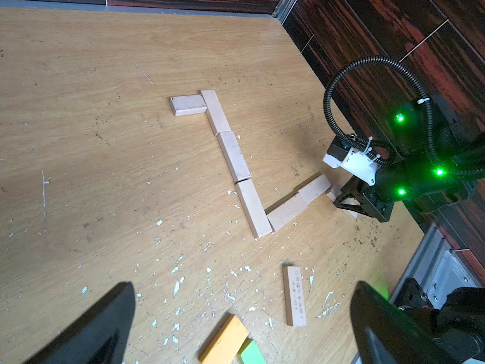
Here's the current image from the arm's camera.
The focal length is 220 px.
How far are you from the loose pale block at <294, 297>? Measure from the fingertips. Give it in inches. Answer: 11.2
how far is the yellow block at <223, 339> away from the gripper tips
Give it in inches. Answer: 9.1
